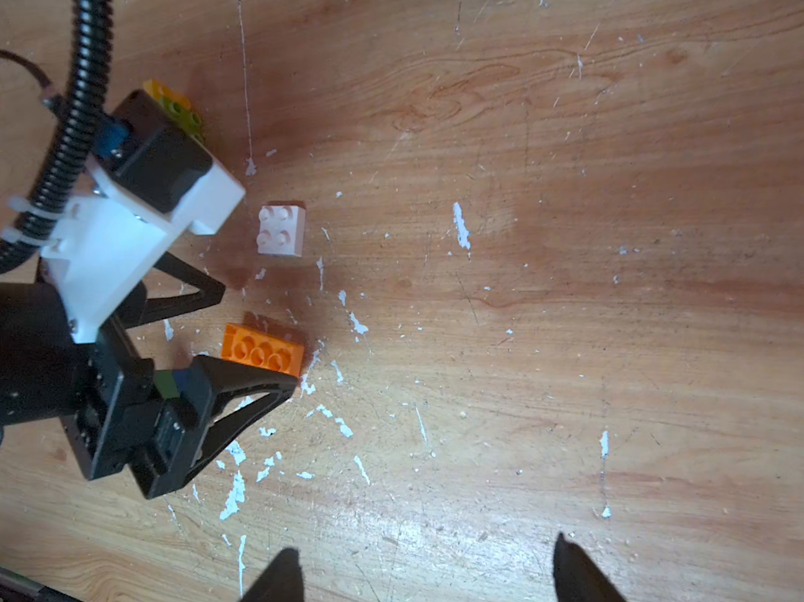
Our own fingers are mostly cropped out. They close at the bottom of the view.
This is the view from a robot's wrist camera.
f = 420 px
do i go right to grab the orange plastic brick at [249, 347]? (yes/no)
no
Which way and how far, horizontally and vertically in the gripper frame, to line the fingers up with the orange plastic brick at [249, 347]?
The sideways and vertical offset from the gripper's axis to the orange plastic brick at [249, 347] is 12.9 centimetres to the left and 5.3 centimetres down.
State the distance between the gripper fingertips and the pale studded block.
The fingertips are 26.5 centimetres from the pale studded block.
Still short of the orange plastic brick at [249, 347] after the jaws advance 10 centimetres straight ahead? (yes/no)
yes
